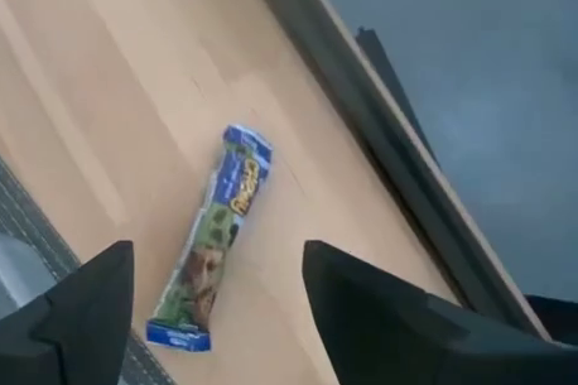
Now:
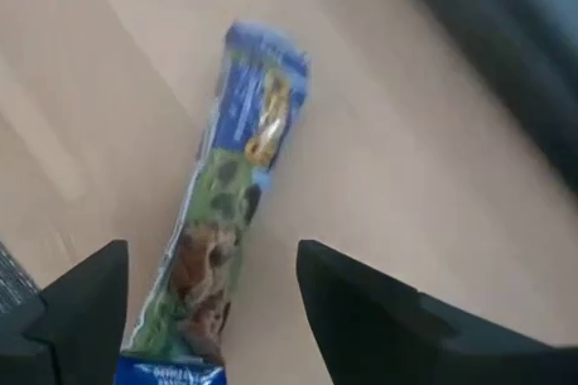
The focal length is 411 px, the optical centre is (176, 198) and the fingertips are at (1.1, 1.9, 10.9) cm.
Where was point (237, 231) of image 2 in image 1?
[223, 251]
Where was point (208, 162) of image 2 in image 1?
[209, 209]
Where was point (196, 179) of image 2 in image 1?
[200, 219]
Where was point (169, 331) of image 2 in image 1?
[180, 307]
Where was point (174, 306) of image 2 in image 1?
[184, 292]
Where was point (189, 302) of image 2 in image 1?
[193, 291]
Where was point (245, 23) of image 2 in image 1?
[235, 127]
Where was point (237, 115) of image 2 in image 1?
[228, 182]
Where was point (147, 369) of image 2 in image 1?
[164, 330]
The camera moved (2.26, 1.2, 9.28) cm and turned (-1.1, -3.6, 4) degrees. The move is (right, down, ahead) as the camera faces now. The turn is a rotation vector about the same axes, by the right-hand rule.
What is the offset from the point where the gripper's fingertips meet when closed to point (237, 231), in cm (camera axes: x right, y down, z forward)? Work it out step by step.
Match in image 1: (223, 251)
Lens distortion: small
Corrected for the turn = (223, 251) rotated by (1.1, 3.6, -4) degrees = (253, 239)
Shift in x = 253 - 237 = 16 px
Pixels from centre = 253 - 176 = 77 px
Depth = (focal length * move right - pixels from centre * move ahead) / shift = (411 * 2.26 - 77 * 9.28) / 16 = (928.86 - 714.56) / 16 = 214.3 / 16 = 13.4 cm
Right of the camera = (x - centre x) * depth / focal length = (237 - 176) * 13.4 / 411 = 2.0 cm
Down from the camera = (y - centre y) * depth / focal length = (231 - 198) * 13.4 / 411 = 1.1 cm
Offset = (right, down, depth) - fingertips = (2.0, 1.1, 13.4) - (1.1, 1.9, 10.9) = (0.9, -0.8, 2.5) cm
Between the fingers? no
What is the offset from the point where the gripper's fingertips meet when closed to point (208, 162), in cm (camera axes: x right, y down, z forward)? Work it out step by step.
Match in image 1: (209, 209)
Lens distortion: small
Corrected for the turn = (209, 209) rotated by (1.1, 3.6, -4) degrees = (236, 198)
Shift in y = 198 - 162 = 36 px
Pixels from centre = 198 - 198 = 0 px
Depth = (focal length * move down - pixels from centre * move ahead) / shift = (411 * 1.2 - 0 * 9.28) / 36 = (493.2 - 0) / 36 = 493.2 / 36 = 13.7 cm
Right of the camera = (x - centre x) * depth / focal length = (208 - 176) * 13.7 / 411 = 1.1 cm
Down from the camera = (y - centre y) * depth / focal length = (162 - 198) * 13.7 / 411 = -1.2 cm
Offset = (right, down, depth) - fingertips = (1.1, -1.2, 13.7) - (1.1, 1.9, 10.9) = (0.0, -3.1, 2.8) cm
Between the fingers? no
